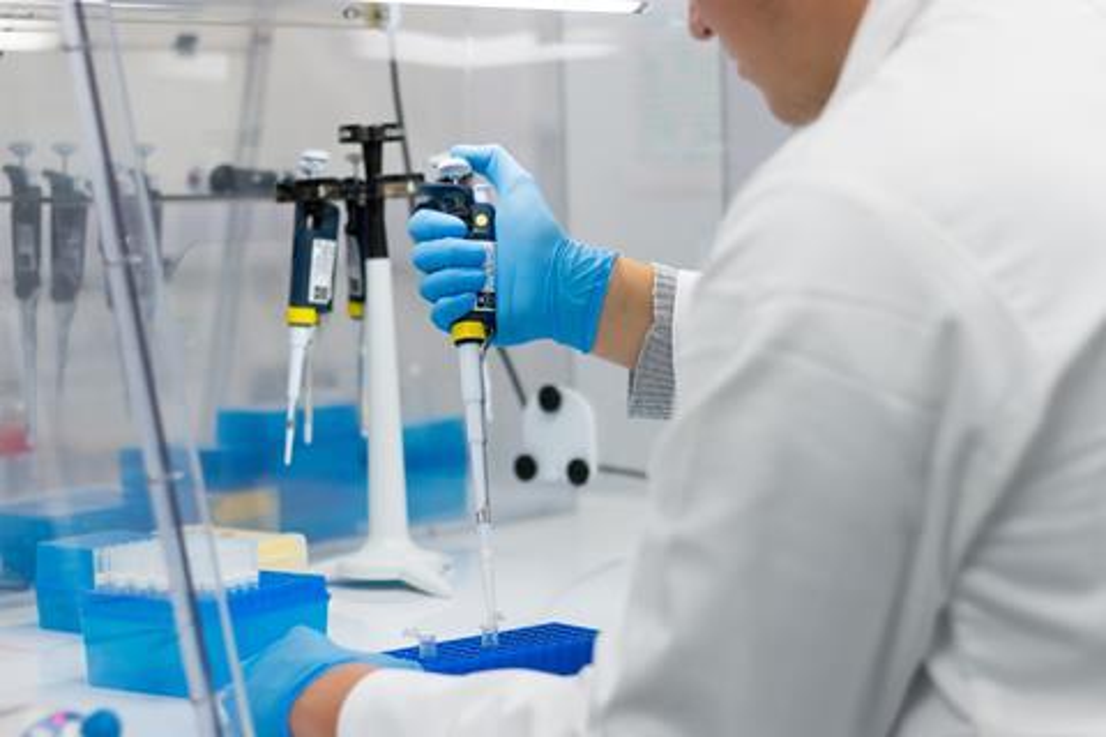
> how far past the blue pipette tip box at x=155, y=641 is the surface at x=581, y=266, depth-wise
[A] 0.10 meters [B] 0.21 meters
[B]
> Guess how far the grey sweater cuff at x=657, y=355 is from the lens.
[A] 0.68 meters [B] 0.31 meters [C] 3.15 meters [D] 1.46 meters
[D]
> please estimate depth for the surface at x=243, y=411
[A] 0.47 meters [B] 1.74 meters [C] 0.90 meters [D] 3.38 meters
[B]
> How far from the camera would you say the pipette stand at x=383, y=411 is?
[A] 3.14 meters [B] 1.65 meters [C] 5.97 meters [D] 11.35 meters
[B]
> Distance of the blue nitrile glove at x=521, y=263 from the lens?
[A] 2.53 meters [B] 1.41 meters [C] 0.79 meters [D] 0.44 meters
[B]
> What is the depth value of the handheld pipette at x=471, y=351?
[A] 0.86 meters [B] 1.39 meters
[B]
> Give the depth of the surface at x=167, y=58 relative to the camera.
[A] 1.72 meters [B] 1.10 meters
[A]
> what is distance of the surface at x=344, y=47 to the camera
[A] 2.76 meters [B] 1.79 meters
[B]
